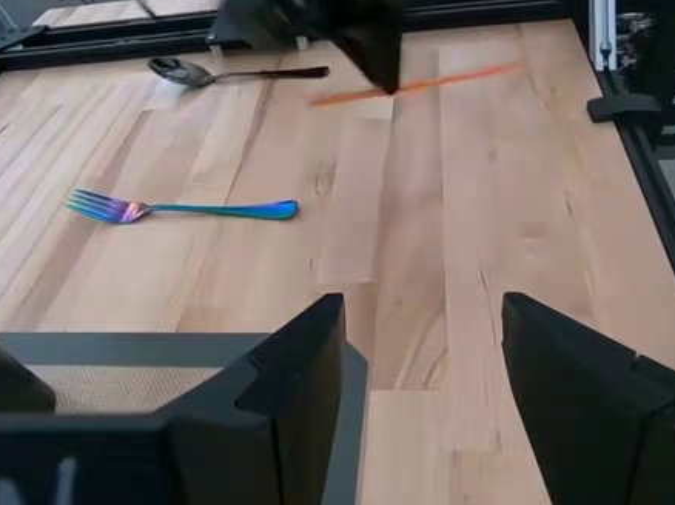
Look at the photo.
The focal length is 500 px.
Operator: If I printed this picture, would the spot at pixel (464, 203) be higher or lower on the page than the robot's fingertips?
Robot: In the picture, the spot at pixel (464, 203) appears higher than the robot's fingertips.
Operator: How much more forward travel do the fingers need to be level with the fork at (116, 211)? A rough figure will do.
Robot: The fork at (116, 211) is 31cm ahead.
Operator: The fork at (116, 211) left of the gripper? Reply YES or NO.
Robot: YES.
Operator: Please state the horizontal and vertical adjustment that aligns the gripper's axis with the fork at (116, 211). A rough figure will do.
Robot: Shift 24cm left and 7cm down.
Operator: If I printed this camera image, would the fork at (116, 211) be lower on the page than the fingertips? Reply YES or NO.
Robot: NO.
